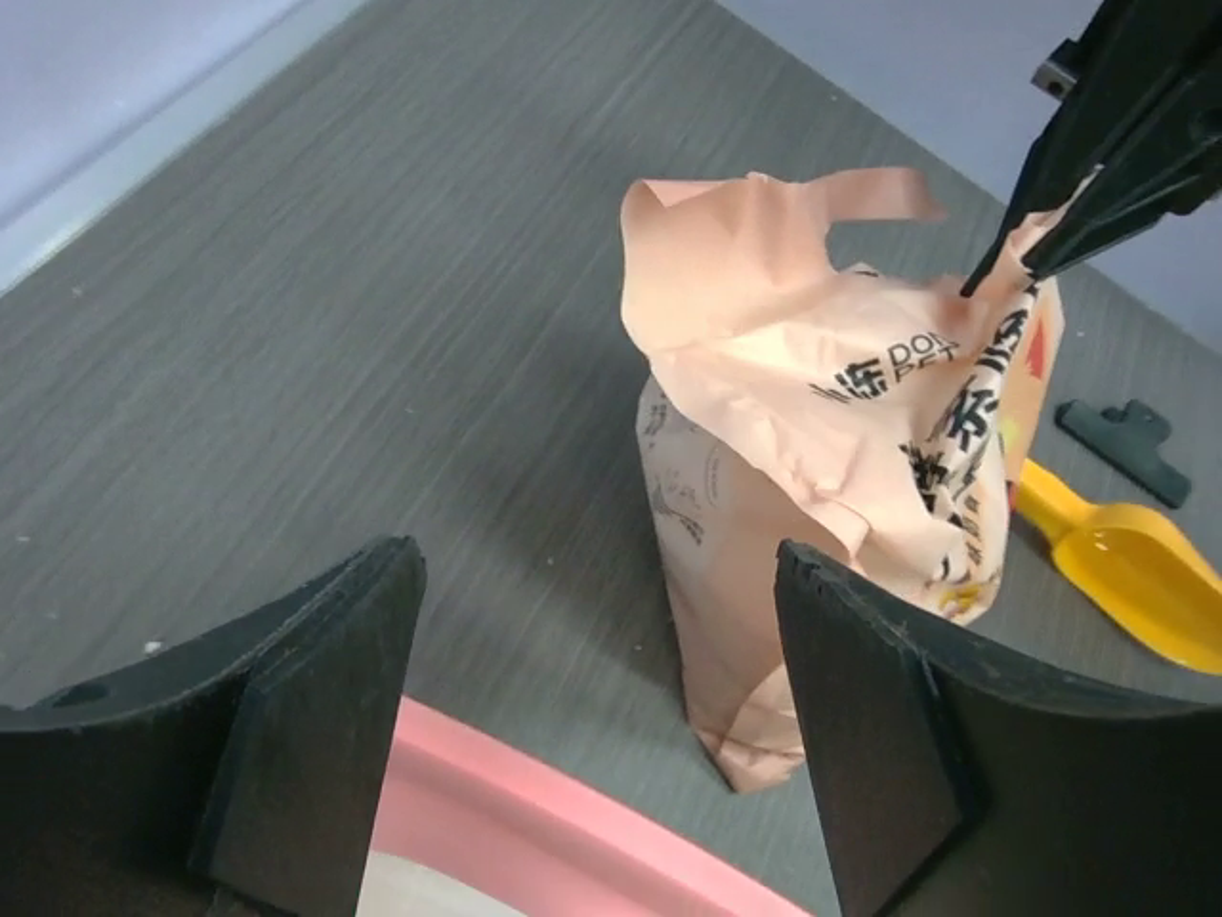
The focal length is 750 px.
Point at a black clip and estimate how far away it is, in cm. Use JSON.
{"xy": [1127, 426], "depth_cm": 48.4}
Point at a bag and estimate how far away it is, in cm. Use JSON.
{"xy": [841, 480], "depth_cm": 19.1}
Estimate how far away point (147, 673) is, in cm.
8.1
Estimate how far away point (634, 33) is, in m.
0.507
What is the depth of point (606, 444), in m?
0.387
